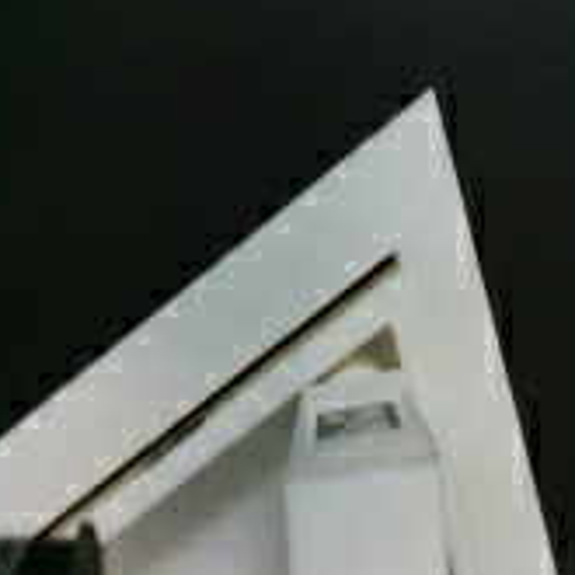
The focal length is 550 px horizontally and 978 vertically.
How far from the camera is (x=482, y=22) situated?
18.3 cm

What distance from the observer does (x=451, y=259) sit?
159 millimetres

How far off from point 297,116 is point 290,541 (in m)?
0.10

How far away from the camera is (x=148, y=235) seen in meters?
0.20

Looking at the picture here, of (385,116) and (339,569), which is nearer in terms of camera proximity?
(339,569)

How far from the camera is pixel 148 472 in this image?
17.0 centimetres

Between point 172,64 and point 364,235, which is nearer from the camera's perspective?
point 364,235

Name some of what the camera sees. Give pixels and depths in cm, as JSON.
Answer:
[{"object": "leg", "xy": [364, 545], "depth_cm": 10.3}]

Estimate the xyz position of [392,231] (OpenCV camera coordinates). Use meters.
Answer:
(0.031, -0.009, 0.161)

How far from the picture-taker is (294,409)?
0.19 metres

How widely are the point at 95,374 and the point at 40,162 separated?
5.8cm

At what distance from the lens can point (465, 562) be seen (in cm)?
16.4

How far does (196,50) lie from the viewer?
0.19 metres

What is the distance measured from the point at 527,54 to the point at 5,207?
0.19 metres

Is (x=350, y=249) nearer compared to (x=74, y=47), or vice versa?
(x=350, y=249)

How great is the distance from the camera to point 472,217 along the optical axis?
186 millimetres

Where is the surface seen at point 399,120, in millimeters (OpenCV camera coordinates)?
(33, -27, 160)

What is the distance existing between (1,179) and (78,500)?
7.6 cm
